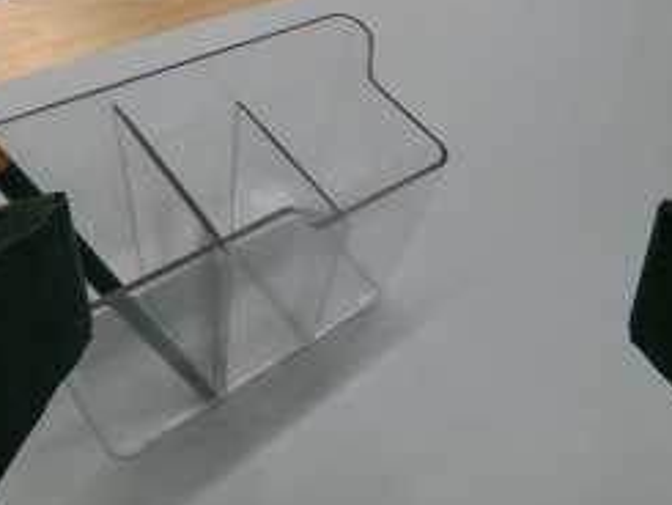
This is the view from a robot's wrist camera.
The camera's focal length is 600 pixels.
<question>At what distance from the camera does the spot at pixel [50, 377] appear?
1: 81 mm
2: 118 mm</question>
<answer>1</answer>
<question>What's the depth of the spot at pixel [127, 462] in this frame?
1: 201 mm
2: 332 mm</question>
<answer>1</answer>
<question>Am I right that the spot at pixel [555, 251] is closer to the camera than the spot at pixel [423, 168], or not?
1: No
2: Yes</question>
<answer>1</answer>
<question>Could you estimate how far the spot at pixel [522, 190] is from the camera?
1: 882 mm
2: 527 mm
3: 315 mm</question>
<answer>3</answer>
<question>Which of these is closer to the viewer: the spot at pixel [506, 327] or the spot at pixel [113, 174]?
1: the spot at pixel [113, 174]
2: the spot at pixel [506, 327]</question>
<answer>1</answer>
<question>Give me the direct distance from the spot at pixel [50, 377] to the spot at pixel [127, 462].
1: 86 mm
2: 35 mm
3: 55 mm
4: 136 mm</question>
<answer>4</answer>
